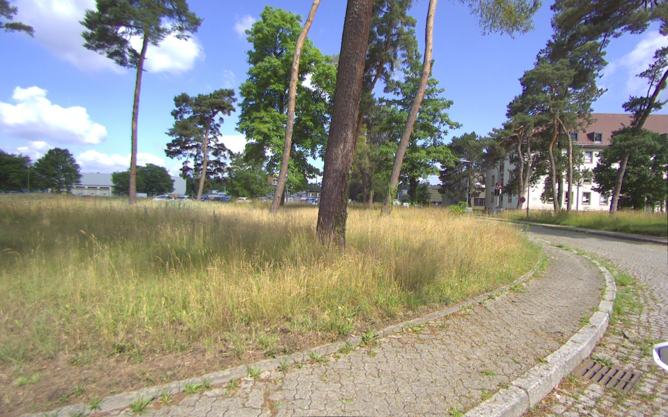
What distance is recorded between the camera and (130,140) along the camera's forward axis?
28218mm

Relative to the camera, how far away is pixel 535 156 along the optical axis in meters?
45.5

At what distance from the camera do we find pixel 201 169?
38940mm

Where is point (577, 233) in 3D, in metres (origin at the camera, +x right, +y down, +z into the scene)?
(12.58, 1.13, 17.88)

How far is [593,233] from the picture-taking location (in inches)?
737

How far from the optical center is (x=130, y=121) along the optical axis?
28060 millimetres

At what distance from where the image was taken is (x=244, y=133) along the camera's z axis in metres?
32.2

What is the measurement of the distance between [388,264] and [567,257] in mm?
7224

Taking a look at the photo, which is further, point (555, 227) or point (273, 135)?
point (273, 135)

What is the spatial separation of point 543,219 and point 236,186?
46961mm

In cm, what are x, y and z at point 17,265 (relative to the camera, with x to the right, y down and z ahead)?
(-446, 73, 479)

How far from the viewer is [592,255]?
10509 mm

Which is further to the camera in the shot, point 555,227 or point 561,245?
point 555,227

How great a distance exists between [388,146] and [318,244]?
76.6 feet

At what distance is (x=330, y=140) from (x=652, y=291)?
6546mm

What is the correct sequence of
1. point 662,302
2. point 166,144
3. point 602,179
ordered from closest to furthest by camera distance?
point 662,302 < point 166,144 < point 602,179

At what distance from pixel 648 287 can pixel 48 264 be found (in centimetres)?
1038

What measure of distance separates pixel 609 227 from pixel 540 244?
1354 centimetres

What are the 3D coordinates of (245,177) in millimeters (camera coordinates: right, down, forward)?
(-16262, -5753, 61323)

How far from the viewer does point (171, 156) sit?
40.1 m

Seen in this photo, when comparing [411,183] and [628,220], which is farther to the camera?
[411,183]

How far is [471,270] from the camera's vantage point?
6096mm

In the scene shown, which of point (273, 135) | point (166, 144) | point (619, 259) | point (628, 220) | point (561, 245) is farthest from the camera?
point (166, 144)
